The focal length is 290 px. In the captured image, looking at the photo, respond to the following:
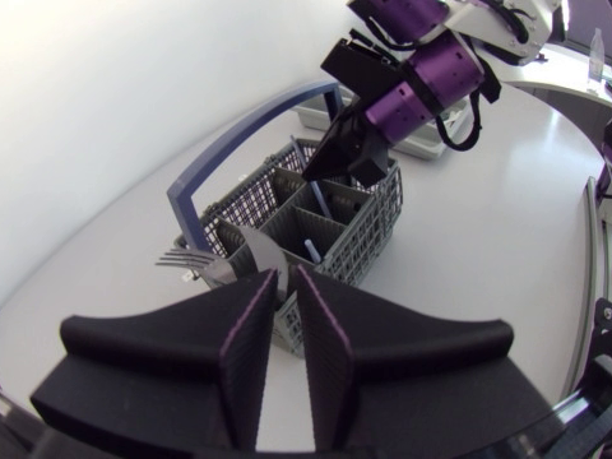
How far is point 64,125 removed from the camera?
1.432 feet

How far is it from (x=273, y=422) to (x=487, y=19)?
0.391 m

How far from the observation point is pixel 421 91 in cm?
19.4

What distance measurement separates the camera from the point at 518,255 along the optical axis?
0.317 metres

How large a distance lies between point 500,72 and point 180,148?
114.8 cm

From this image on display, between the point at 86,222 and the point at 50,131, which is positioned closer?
the point at 50,131

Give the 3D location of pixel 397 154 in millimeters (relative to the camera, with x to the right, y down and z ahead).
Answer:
(173, -138, 513)

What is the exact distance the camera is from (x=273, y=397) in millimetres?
266

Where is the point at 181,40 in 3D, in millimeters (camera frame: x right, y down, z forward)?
(-308, -473, 563)

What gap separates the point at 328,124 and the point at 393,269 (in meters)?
0.365

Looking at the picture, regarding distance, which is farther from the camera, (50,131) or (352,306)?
(50,131)

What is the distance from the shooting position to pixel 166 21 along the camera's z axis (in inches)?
19.94

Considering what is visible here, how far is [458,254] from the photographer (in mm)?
344

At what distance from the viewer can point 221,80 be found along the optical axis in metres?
0.707

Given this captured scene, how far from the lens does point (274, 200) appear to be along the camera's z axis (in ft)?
1.179

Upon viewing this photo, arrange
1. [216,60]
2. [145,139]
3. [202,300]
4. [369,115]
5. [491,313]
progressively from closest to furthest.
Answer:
[202,300] → [369,115] → [491,313] → [145,139] → [216,60]

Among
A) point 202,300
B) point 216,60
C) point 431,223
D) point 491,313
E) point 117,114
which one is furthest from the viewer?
point 216,60

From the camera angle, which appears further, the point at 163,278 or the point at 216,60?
the point at 216,60

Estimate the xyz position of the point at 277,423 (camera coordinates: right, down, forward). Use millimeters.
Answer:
(-25, 198, 244)

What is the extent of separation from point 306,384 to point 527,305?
0.904 feet

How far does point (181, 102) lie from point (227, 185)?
1.023ft

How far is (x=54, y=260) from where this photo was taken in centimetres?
48.2

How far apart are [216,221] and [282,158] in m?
0.118
